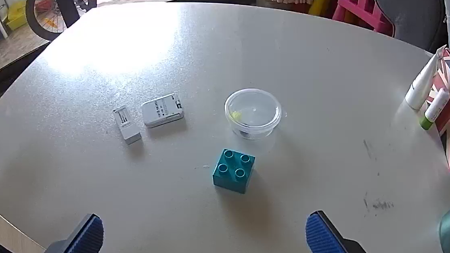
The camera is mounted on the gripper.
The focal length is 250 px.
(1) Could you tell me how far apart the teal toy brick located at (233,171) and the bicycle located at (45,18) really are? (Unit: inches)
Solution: About 68.8 inches apart.
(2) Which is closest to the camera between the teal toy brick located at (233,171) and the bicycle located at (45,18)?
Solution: Pretty sure it's the teal toy brick.
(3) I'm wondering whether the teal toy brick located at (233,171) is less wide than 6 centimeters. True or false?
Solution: True
